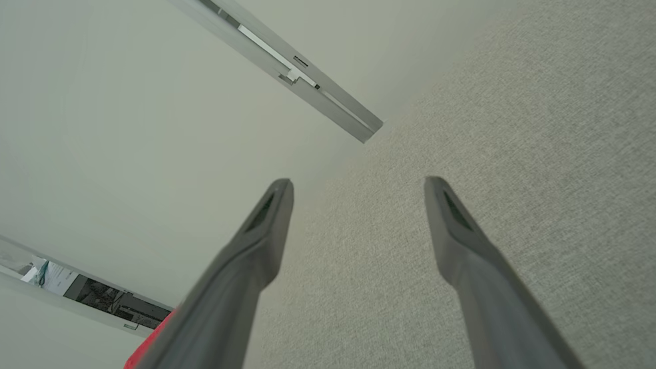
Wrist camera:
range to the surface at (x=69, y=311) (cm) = 92
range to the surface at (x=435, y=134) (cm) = 33
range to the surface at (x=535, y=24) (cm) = 29
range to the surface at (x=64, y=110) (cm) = 80
